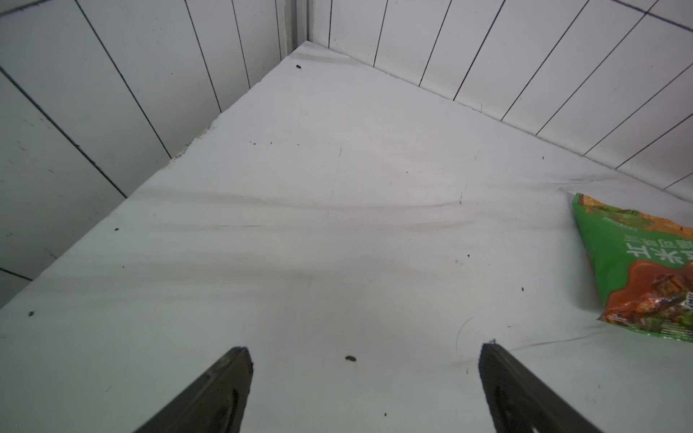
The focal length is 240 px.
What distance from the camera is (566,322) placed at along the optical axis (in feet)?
0.675

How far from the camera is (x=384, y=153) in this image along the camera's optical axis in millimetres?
272

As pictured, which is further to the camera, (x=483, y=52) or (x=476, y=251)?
(x=483, y=52)

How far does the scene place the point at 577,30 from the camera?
294mm

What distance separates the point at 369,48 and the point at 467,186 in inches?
10.36

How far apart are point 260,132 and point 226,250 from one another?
12.8 cm

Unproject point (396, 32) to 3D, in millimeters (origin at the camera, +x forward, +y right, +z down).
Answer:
(353, 55, -251)

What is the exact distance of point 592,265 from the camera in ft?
0.761

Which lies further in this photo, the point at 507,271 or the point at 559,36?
the point at 559,36

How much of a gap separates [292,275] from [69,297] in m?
0.133

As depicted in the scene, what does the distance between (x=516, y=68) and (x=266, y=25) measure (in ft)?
1.161

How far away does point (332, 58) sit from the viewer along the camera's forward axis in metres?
0.368

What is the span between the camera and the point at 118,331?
0.146 metres

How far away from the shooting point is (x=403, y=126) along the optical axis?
0.310 m

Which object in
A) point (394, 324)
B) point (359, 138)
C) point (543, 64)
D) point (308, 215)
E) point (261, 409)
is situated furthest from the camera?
point (543, 64)

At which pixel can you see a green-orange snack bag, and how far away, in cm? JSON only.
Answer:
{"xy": [637, 269], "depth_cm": 19.6}

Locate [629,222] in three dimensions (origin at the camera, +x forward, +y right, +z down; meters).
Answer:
(0.235, 0.263, 0.005)

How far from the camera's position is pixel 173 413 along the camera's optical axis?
2.35 inches
